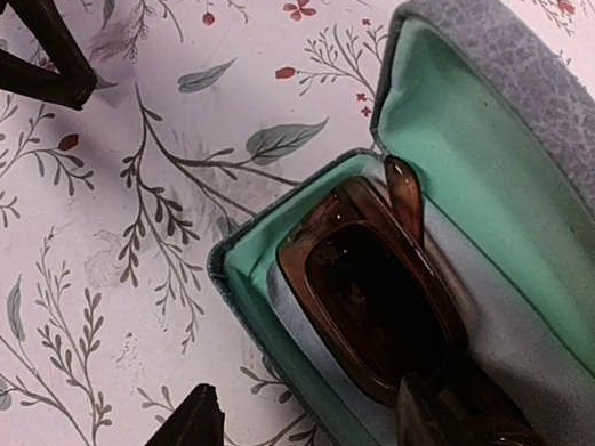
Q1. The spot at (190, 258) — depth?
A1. 13.6 cm

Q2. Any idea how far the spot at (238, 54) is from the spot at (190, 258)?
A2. 8.6 cm

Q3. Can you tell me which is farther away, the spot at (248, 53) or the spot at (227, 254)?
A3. The spot at (248, 53)

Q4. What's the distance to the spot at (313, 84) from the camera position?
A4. 14.6 cm

